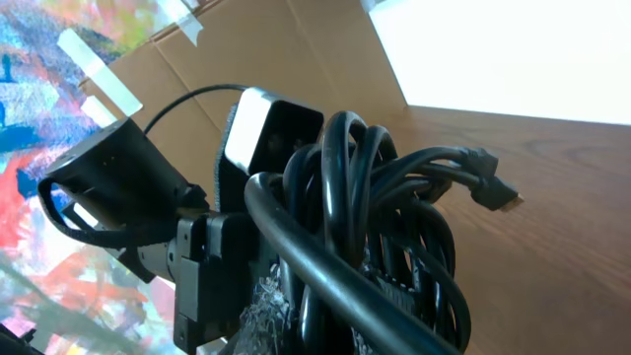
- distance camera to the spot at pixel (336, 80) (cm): 104.9
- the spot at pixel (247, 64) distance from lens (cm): 92.0
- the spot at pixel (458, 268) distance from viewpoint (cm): 55.6
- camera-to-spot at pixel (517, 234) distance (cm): 55.0
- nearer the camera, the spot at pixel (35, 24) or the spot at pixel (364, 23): spot at pixel (35, 24)
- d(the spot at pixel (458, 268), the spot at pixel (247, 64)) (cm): 74.9
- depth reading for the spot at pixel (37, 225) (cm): 82.6
